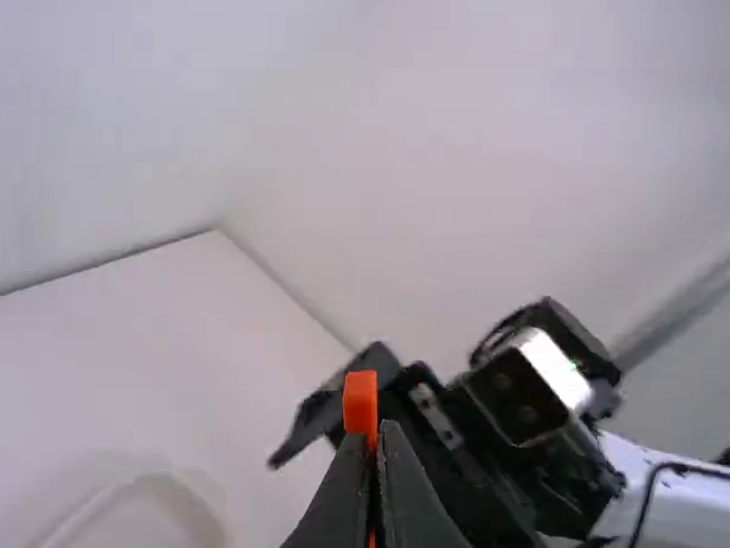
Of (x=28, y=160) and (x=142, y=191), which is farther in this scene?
(x=142, y=191)

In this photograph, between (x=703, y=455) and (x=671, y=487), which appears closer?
(x=671, y=487)

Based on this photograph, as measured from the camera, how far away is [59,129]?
0.47 m

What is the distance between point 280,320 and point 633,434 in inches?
29.03

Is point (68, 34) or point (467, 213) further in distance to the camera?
point (467, 213)

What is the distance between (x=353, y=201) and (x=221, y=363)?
416 mm

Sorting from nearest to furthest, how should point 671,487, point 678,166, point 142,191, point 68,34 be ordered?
point 671,487 → point 68,34 → point 142,191 → point 678,166

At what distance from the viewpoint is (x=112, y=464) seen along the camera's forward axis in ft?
1.64

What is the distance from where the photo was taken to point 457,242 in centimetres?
91.8

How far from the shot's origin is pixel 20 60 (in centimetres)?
38.8

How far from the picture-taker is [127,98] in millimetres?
522

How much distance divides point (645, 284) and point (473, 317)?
325 mm

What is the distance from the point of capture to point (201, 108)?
0.66 metres

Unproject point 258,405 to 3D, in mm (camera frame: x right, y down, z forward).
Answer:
(-165, 204, 714)

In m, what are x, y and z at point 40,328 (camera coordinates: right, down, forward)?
(-0.394, 0.066, 0.561)

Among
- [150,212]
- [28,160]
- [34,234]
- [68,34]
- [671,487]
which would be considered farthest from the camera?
[150,212]

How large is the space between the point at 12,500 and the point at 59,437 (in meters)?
0.07

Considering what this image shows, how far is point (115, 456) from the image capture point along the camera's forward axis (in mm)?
507

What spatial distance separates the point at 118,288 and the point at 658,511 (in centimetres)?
70.8

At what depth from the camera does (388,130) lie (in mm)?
897

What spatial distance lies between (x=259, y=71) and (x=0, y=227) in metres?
0.41

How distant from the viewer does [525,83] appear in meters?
0.82

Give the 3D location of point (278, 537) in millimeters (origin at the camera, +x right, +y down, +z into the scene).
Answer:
(-107, 328, 566)
